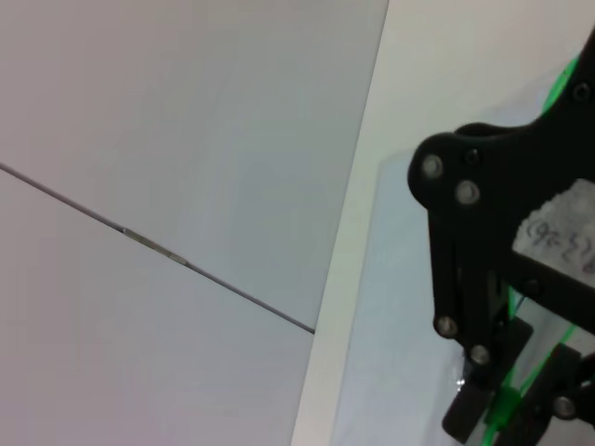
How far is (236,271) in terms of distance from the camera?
1.322 feet

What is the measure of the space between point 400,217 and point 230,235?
127 millimetres

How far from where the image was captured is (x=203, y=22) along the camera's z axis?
425 mm

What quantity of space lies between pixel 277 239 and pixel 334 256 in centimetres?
5.9

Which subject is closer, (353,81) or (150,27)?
(150,27)

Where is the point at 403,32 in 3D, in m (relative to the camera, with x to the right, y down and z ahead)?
(0.109, -0.189, 0.558)

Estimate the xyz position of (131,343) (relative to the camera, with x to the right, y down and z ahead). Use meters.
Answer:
(-0.096, 0.071, 0.341)

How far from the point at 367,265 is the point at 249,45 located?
0.197 m

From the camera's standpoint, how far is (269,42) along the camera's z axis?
468mm

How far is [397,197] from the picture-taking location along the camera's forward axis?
437 mm

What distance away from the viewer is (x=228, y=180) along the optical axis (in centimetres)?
41.4

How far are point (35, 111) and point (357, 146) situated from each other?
0.283 m

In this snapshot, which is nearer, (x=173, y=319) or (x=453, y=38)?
(x=173, y=319)

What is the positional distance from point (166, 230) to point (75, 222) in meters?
0.060

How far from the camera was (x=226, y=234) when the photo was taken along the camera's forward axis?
0.404m

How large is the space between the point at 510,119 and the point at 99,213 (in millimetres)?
270

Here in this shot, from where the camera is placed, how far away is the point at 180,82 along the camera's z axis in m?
0.402

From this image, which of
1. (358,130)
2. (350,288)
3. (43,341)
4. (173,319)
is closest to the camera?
(43,341)

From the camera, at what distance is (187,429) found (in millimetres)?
352

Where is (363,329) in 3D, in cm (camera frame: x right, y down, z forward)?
(5.0, 7.3, 39.7)

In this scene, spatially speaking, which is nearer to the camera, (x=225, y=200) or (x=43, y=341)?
(x=43, y=341)

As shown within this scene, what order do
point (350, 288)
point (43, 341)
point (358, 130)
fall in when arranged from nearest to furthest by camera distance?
point (43, 341), point (350, 288), point (358, 130)

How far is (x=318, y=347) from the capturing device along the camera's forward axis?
1.399 ft
